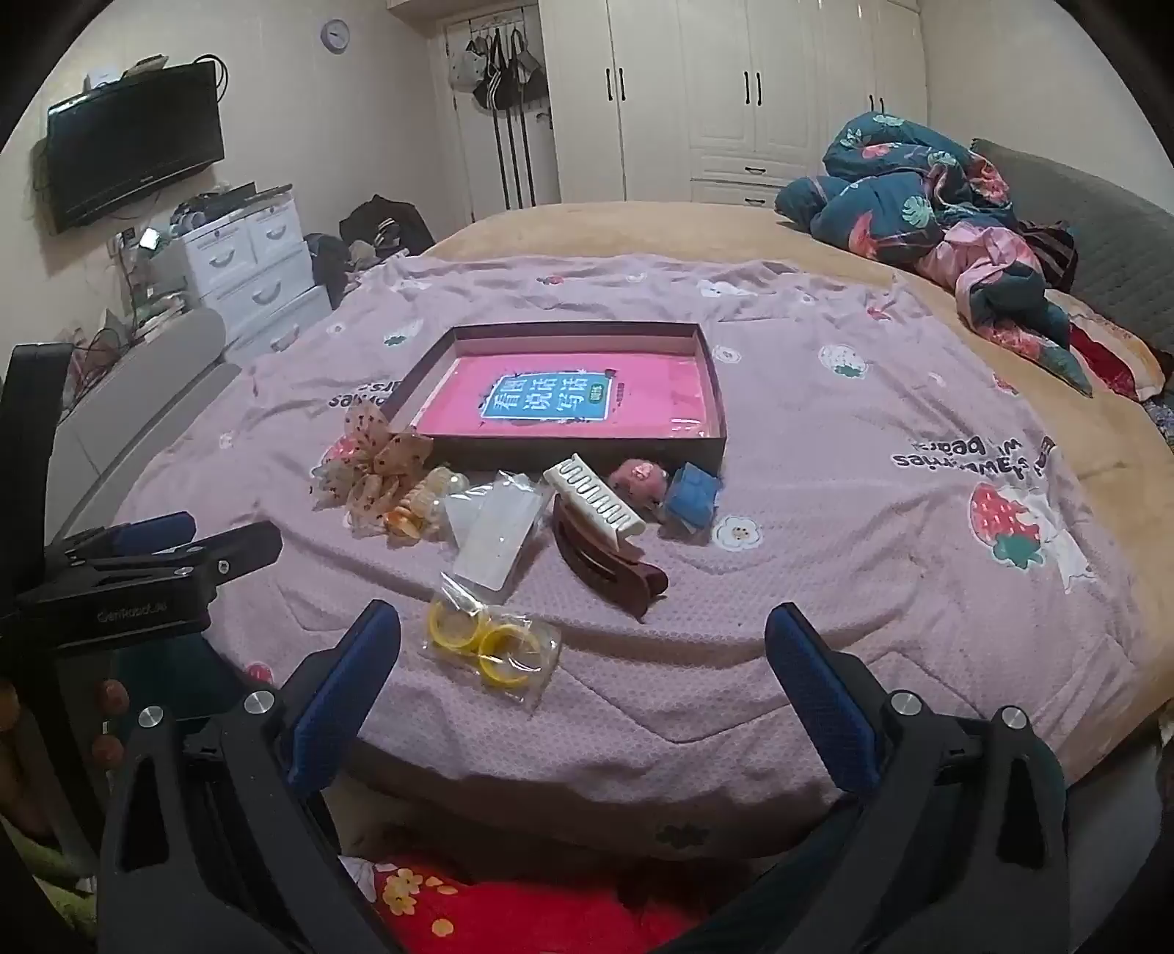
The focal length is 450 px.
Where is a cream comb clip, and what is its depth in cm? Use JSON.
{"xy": [572, 478], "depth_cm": 30.4}
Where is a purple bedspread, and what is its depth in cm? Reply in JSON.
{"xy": [899, 494], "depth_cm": 30.0}
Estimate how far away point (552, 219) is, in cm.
130.3
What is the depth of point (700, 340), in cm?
48.0
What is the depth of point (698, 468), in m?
0.343
